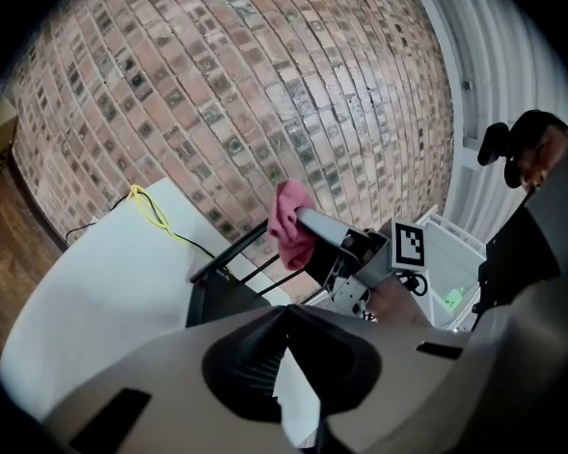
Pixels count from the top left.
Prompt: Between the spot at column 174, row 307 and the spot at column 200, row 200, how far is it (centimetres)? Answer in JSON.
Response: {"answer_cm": 34.0}

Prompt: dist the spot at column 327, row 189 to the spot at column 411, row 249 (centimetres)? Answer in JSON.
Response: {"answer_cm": 43.8}

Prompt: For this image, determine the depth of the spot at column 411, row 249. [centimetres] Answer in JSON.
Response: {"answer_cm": 14.9}

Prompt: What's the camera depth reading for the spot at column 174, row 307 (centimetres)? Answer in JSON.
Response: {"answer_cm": 19.1}

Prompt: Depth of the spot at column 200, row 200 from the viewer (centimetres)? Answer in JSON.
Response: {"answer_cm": 43.5}

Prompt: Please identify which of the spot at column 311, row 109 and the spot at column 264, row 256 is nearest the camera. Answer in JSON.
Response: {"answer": "spot at column 311, row 109"}

